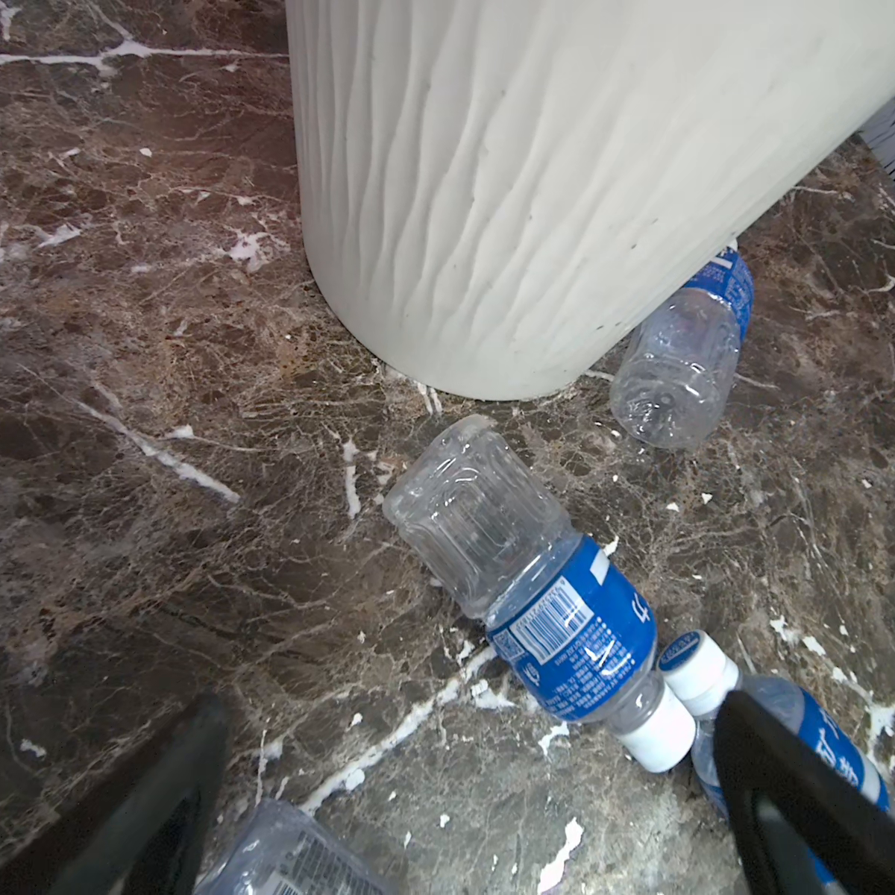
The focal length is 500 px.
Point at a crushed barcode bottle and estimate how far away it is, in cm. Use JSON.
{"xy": [528, 576], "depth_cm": 20.6}
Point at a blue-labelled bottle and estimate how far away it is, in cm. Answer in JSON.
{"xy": [702, 673], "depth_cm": 22.7}
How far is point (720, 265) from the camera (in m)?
0.32
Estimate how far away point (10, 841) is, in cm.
17.5
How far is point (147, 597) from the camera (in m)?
0.21
